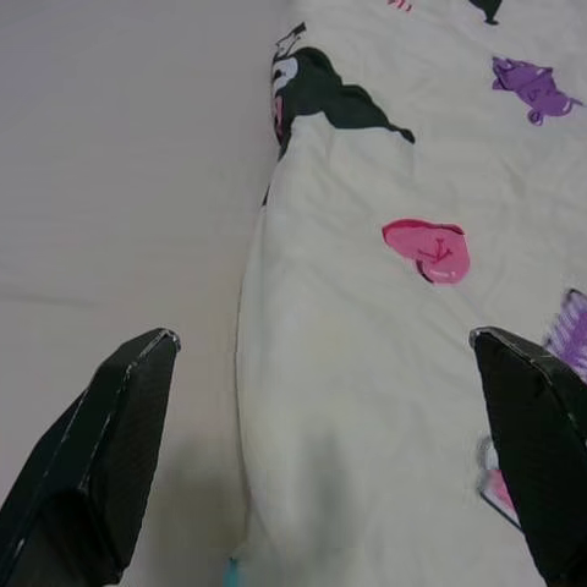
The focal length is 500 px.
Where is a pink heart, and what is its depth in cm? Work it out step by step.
Position in the image: (437, 247)
Edges: (389, 245), (468, 258)
Size in the image = √((468 − 389)² + (258 − 245)²) = 80 px
Actual size ≈ 6.2 cm
Depth = focal length × actual size ÷ size in the image = 500 × 6.2 ÷ 80 = 38.8 cm
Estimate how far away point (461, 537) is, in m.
0.27
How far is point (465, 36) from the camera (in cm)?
59.0
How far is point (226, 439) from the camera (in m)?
0.32
